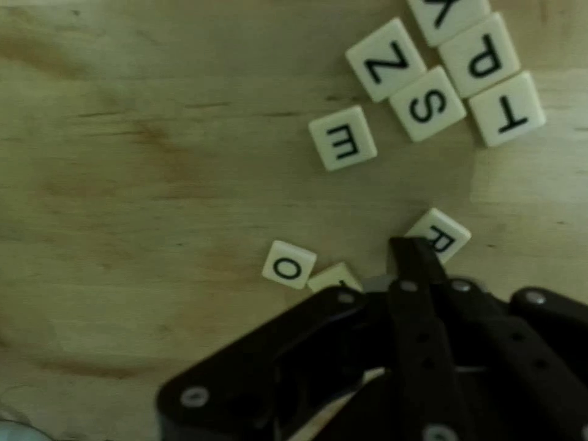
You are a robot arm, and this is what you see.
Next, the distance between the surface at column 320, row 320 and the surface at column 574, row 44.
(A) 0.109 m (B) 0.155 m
A
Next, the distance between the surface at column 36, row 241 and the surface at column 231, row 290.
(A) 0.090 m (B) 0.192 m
A
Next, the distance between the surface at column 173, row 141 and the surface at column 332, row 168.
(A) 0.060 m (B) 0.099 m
A
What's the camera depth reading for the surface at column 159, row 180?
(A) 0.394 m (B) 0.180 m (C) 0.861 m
B
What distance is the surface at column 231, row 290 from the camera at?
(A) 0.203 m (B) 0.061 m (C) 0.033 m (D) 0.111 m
A
